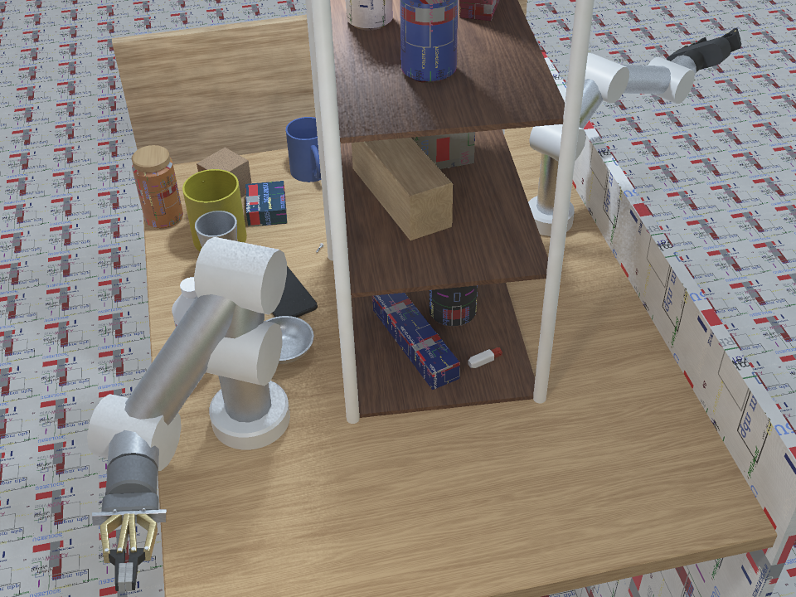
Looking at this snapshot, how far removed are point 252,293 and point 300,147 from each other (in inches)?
23.88

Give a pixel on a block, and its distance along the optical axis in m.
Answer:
(405, 184), 1.313 m

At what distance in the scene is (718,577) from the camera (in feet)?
4.862

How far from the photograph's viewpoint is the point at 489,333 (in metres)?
1.545

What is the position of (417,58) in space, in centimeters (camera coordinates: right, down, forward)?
(2.3, -27.8, 116.8)

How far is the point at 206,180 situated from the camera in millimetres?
1703

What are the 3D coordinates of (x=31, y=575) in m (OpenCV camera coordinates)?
(-0.832, 0.631, 2.291)

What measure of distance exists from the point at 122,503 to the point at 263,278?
1.061ft

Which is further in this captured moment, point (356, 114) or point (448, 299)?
point (448, 299)

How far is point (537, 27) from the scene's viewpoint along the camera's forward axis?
411.3cm

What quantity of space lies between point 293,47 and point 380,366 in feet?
2.465

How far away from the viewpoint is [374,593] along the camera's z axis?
1232 millimetres

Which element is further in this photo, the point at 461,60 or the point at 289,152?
the point at 289,152

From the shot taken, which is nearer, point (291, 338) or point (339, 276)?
point (339, 276)

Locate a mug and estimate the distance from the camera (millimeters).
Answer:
[303,149], 1803 millimeters

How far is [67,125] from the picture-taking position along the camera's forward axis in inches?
143.71

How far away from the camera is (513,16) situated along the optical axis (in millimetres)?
1310

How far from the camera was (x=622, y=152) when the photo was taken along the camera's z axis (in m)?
3.457

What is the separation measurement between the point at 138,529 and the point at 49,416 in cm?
46.2
